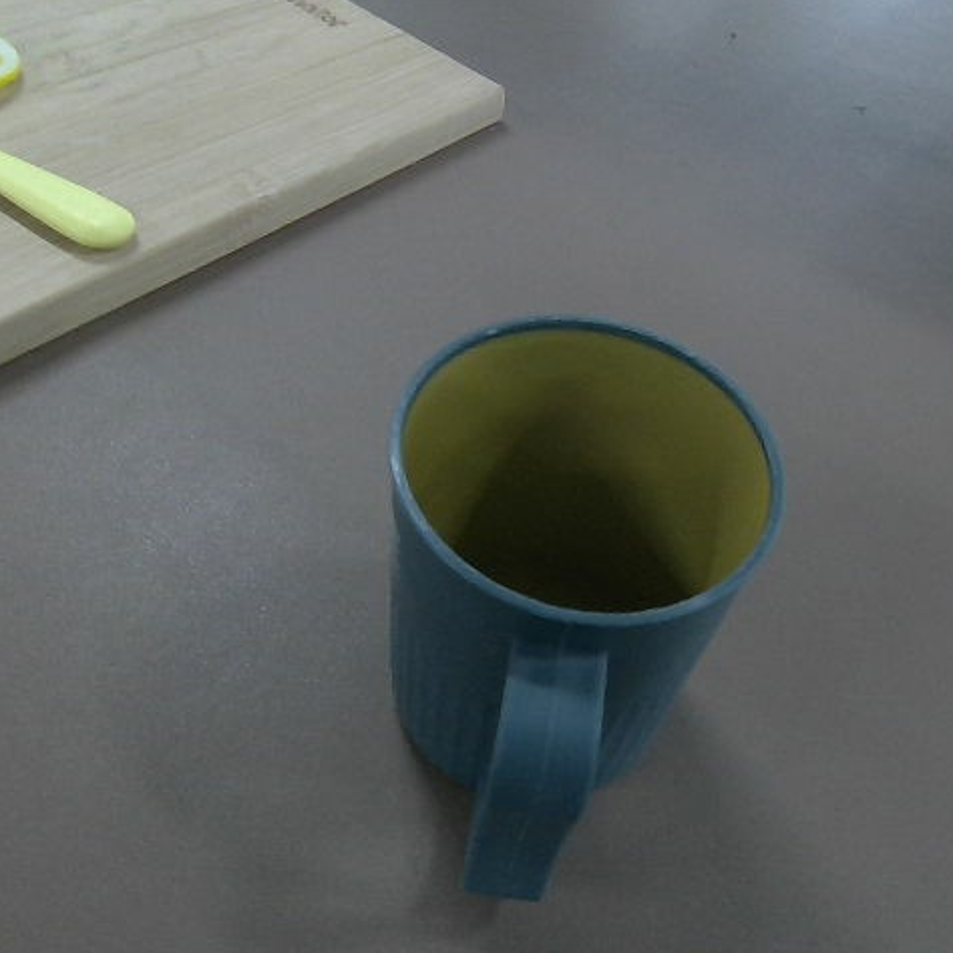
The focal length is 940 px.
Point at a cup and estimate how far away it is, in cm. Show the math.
Pixel: (586, 475)
Opposite edges: (418, 749), (664, 341)
Span in pixels = √((664 - 418)² + (749 - 341)²) = 476 px
Real span ≈ 11.7 cm
Depth = focal length × real span / span in pixels = 940 × 11.7 / 476 = 23.1 cm
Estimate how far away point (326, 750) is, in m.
0.24
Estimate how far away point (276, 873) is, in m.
0.22
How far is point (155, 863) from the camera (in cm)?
21.4
